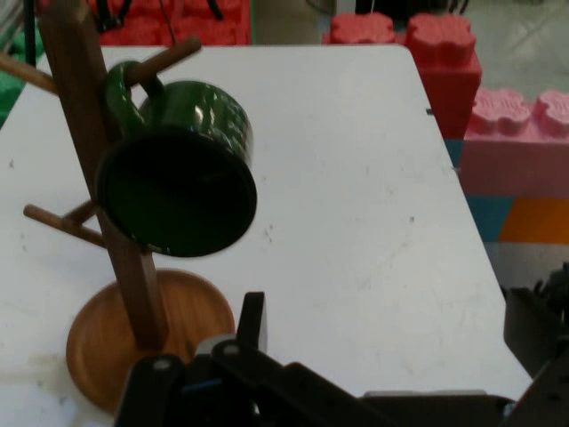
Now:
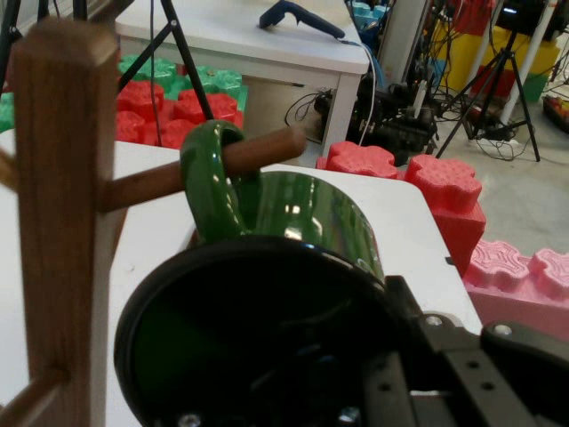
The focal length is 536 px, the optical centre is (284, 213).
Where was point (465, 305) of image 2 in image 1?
[440, 150]
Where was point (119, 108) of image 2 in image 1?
[136, 15]
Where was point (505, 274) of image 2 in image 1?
[507, 119]
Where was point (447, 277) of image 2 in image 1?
[426, 127]
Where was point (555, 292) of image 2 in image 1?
[556, 130]
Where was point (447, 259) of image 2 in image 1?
[428, 110]
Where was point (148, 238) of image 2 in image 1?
hidden
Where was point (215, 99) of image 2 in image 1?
out of view
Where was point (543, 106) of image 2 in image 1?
out of view
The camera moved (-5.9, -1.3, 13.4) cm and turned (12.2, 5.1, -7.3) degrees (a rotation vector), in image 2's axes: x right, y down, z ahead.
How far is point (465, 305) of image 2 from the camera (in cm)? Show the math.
In image 1: (440, 150)
Lens distortion: small
With the camera's turn undone = (440, 150) rotated by (-12.2, -5.1, 7.3) degrees = (389, 281)
Shift in x = 389 - 465 = -76 px
Pixels from centre = 389 - 284 = 105 px
Depth = (focal length * move right - pixels from centre * move ahead) / shift = (536 * (-5.9) - 105 * 13.4) / (-76) = (-3162.4 - 1407) / (-76) = -4569.4 / (-76) = 60.1 cm
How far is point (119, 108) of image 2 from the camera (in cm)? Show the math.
In image 1: (136, 15)
Lens distortion: small
With the camera's turn undone = (136, 15) rotated by (-12.2, -5.1, 7.3) degrees = (112, 114)
Shift in x = 112 - 119 = -7 px, too small to triangulate
Estimated depth ≈ 104.4 cm
